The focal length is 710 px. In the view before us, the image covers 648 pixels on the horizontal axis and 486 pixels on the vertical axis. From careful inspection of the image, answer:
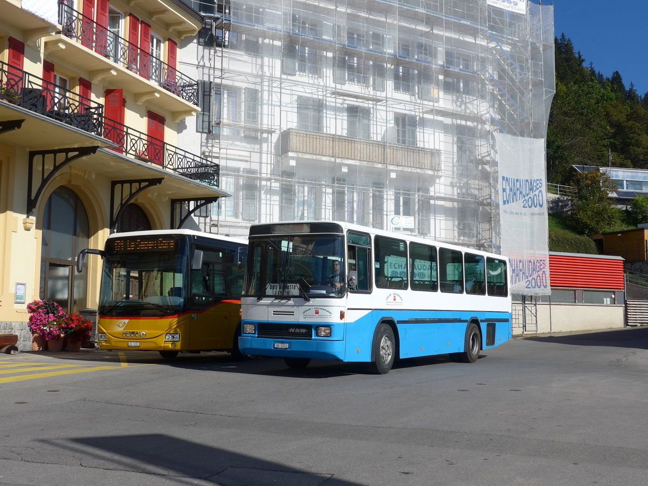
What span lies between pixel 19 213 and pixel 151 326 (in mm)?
6675

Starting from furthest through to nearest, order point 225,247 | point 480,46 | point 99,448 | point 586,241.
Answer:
point 586,241, point 480,46, point 225,247, point 99,448

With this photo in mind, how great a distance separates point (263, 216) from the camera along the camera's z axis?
96.0 feet

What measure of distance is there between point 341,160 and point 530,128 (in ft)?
37.6

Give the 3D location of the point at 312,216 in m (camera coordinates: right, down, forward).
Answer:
(-0.47, -1.10, 29.98)

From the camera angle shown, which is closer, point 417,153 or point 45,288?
point 45,288

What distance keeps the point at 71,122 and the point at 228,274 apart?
19.0 ft

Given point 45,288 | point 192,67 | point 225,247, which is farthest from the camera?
point 192,67

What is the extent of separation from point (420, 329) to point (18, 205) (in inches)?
445

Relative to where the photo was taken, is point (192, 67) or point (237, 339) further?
point (192, 67)

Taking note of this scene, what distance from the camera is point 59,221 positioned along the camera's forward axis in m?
21.5

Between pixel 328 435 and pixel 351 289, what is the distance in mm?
5585

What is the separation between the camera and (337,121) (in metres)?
31.7

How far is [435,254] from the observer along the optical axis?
1606 centimetres

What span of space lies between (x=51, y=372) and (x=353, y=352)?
552 cm

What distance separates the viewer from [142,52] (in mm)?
24562

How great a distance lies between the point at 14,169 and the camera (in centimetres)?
1884

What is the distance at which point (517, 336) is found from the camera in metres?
33.5

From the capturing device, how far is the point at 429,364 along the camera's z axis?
56.4 feet

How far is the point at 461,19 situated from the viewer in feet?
112

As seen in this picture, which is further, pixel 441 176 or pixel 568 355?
pixel 441 176

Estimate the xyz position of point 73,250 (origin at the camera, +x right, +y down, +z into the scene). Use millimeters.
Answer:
(-7723, 241, 21938)

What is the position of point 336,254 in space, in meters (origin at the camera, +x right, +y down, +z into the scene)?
(0.22, 0.21, 12.77)
